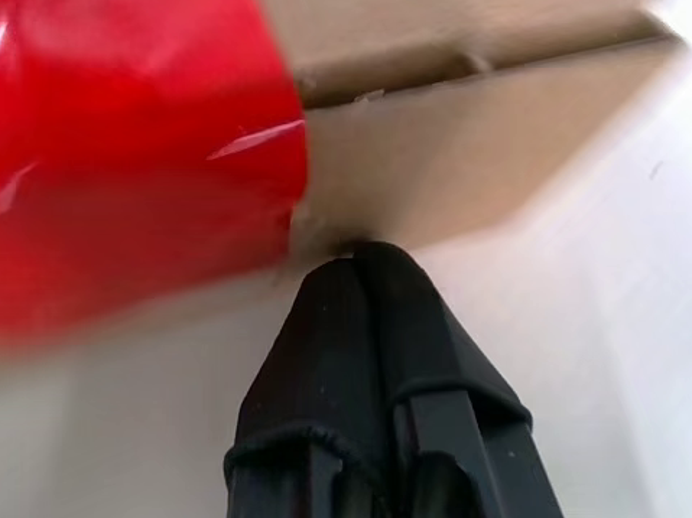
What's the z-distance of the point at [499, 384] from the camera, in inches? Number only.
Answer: 2.6
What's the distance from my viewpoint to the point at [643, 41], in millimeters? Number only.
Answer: 71
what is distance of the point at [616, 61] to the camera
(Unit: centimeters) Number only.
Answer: 7.1
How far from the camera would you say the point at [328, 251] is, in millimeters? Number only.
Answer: 86
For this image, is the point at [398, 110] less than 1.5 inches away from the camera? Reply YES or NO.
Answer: NO
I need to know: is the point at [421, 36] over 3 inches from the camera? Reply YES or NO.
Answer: NO
